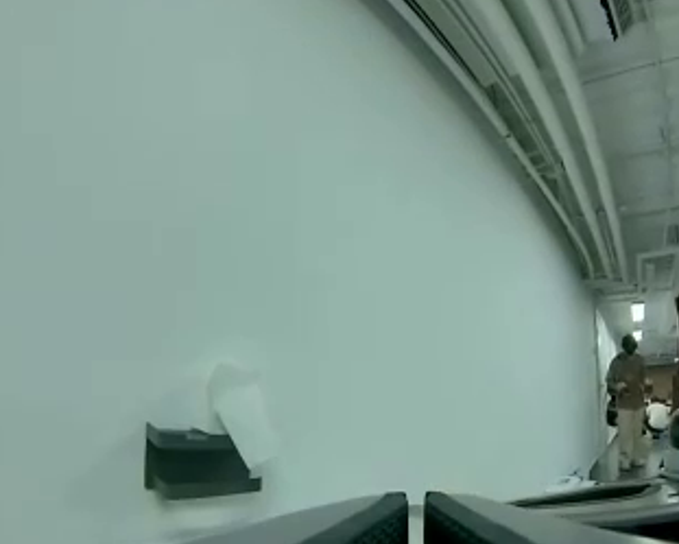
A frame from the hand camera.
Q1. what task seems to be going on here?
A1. hard to be sure, maybe handling the white piece at the dark holder

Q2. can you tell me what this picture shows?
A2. a pale wall with a dark holder and a white sheet-like piece sticking out of it, pipes along the ceiling, a person standing off to the right, and gripper fingers at the bottom.

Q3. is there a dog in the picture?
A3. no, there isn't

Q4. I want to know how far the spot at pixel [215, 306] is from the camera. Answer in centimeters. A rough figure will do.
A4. Approx. 55 cm

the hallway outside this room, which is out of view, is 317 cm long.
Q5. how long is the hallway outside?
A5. 317 cm

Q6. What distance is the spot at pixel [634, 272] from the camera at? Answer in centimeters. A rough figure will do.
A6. Approx. 288 cm

